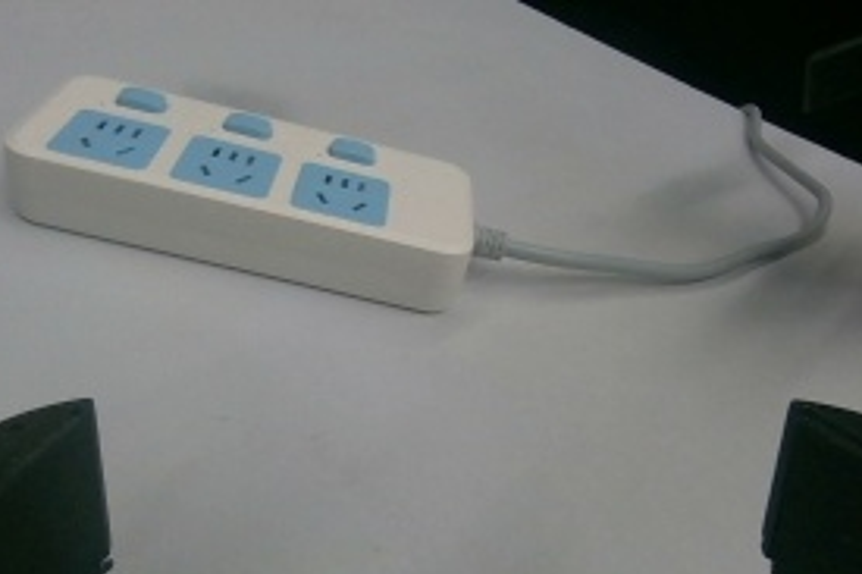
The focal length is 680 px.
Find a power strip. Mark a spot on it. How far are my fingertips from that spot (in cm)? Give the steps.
Where the fingertips would meet: at (431, 422), depth ≈ 11.4 cm
Power strip: at (148, 167), depth ≈ 23.5 cm
Forward = object depth - fingertip depth = 23.5 - 11.4 = 12.1 cm
Right of the fingertips ≈ -8.7 cm
Down from the fingertips ≈ -8.0 cm
Total distance = √(forward² + right² + down²) = √(12.1² + (-8.7)² + (-8.0)²) = 16.9 cm
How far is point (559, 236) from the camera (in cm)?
32.2
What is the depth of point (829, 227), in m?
0.40
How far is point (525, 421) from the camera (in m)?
0.23
